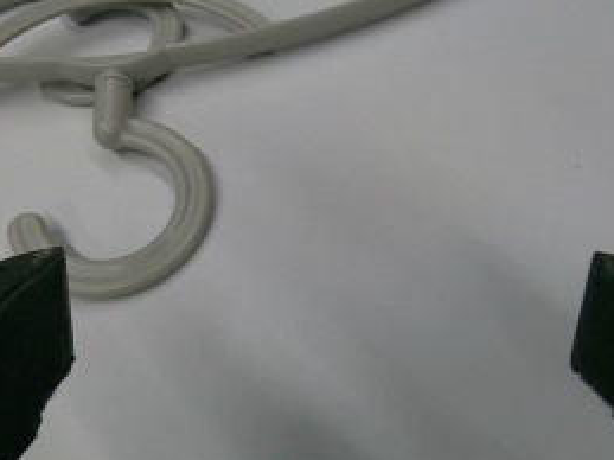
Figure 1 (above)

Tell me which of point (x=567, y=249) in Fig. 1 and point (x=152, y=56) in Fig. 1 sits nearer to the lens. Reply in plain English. Comparing point (x=567, y=249) in Fig. 1 with point (x=152, y=56) in Fig. 1, the nearer to the camera is point (x=567, y=249) in Fig. 1.
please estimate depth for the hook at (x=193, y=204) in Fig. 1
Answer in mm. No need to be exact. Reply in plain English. The distance from the camera to the hook at (x=193, y=204) in Fig. 1 is 164 millimetres.
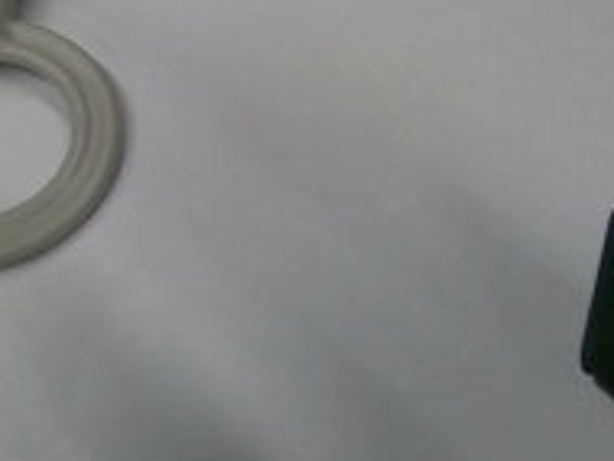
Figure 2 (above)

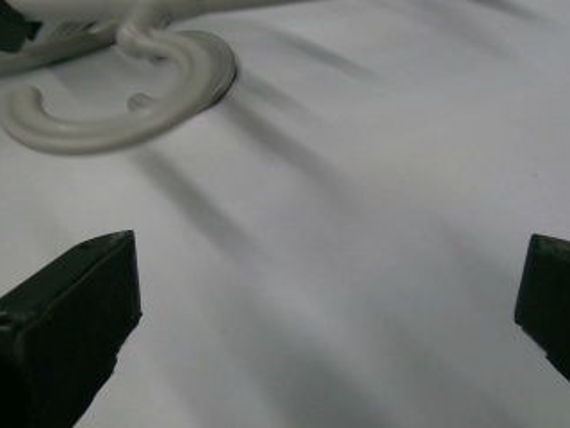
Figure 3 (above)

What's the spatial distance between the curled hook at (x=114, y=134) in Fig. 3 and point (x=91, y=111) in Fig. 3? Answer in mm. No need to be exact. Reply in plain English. Measured in 3D, the distance from the curled hook at (x=114, y=134) in Fig. 3 to point (x=91, y=111) in Fig. 3 is 27 millimetres.
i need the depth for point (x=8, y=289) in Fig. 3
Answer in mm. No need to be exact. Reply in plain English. Seen from the camera, point (x=8, y=289) in Fig. 3 lies at a depth of 158 millimetres.
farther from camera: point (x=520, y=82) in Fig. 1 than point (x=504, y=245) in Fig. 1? yep
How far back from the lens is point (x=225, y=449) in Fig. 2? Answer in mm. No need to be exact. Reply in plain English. The picture puts point (x=225, y=449) in Fig. 2 at a depth of 132 millimetres.
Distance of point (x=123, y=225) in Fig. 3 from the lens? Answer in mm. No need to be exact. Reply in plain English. The z-distance from the camera to point (x=123, y=225) in Fig. 3 is 168 millimetres.
